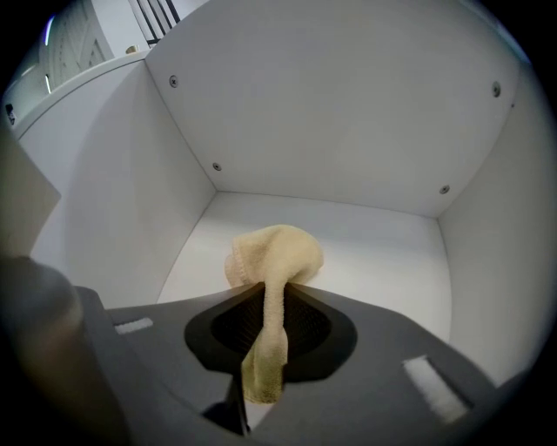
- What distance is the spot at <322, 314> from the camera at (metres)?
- 0.059 m
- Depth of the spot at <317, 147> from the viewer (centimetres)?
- 12.0 cm
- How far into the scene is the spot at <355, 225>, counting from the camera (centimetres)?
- 15.2 cm
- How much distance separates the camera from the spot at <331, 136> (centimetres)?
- 10.6 cm
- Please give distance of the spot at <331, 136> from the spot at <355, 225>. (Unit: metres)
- 0.108 m
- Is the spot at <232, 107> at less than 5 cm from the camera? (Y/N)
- N
